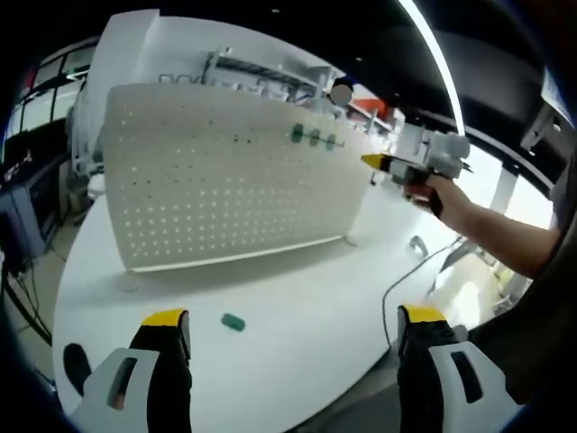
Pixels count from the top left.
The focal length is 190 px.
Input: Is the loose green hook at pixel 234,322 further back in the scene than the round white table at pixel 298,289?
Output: No
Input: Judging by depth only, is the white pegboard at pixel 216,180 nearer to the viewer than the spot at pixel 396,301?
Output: Yes
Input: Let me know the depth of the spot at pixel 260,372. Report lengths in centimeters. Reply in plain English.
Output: The spot at pixel 260,372 has a depth from the camera of 23.4cm.
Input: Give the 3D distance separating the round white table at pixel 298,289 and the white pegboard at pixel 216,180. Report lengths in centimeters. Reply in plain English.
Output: In the real scene, the round white table at pixel 298,289 and the white pegboard at pixel 216,180 are separated by 29.6cm, point to point.
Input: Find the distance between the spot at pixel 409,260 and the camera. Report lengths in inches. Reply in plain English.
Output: From the viewpoint of this photo, the spot at pixel 409,260 is 26.2in away.
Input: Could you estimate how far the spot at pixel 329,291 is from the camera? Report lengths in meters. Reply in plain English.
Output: The camera is separated from the spot at pixel 329,291 by 0.440m.
